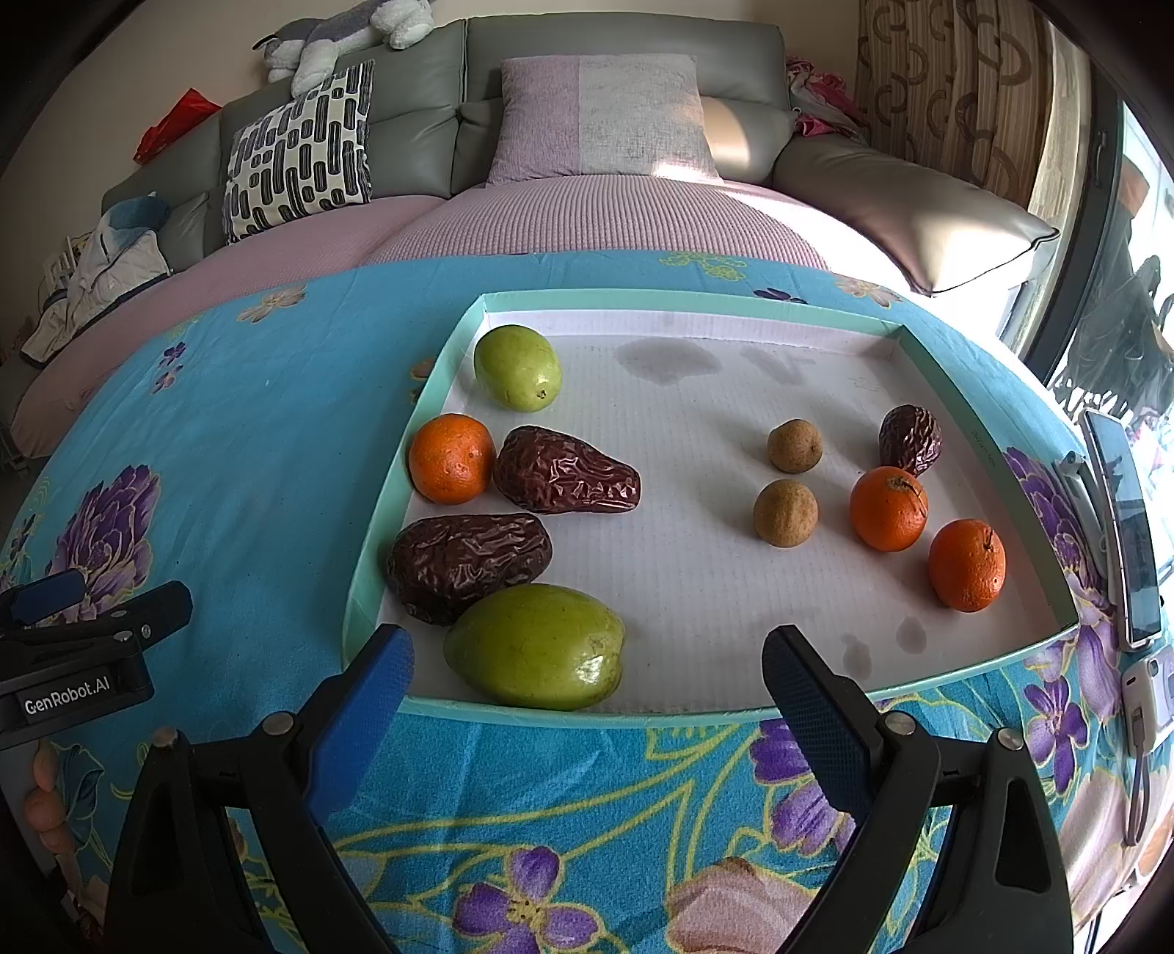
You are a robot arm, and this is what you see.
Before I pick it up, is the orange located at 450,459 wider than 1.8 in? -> No.
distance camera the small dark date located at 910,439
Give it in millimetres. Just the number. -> 173
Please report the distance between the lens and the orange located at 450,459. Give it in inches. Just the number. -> 6.5
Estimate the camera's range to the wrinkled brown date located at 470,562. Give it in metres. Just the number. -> 0.138
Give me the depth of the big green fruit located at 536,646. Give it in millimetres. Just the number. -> 112
